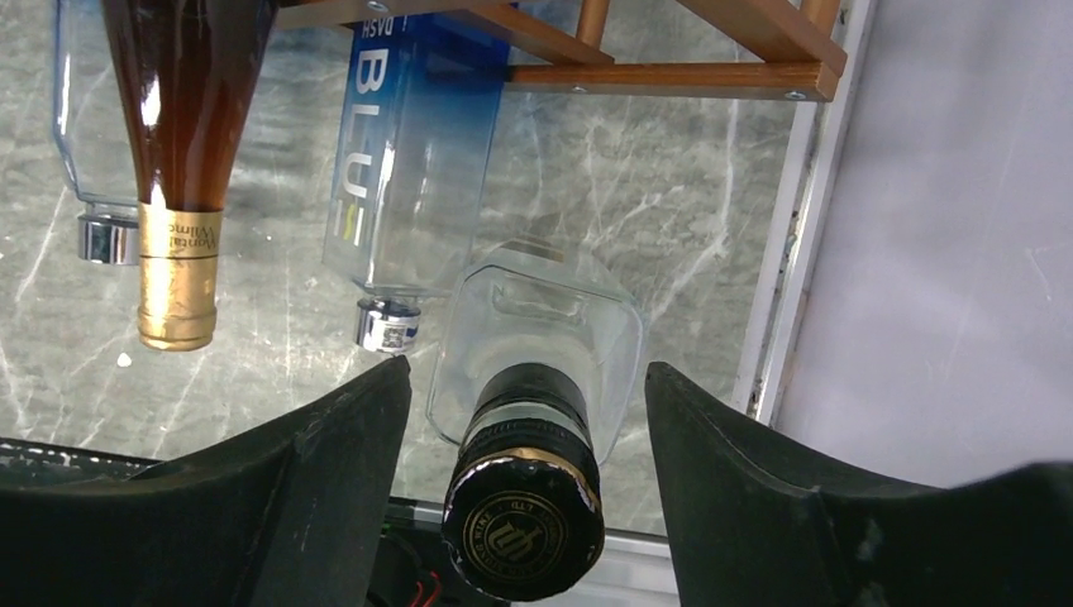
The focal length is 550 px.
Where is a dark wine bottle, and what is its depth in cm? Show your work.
Location: (523, 511)
Endpoints: (449, 491), (597, 474)
Span in pixels = sqrt((597 - 449)^2 + (491 - 474)^2) = 149 px
Real span: about 2.6 cm
Depth = focal length * real span / span in pixels = 550 * 2.6 / 149 = 9.6 cm
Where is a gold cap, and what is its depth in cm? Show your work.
Location: (180, 234)
Endpoints: (172, 351), (181, 211)
Span in pixels = sqrt((181 - 172)^2 + (351 - 211)^2) = 140 px
Real span: about 6.0 cm
Depth = focal length * real span / span in pixels = 550 * 6.0 / 140 = 23.6 cm
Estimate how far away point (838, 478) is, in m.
0.068
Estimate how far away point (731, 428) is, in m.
0.093
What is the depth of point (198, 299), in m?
0.232
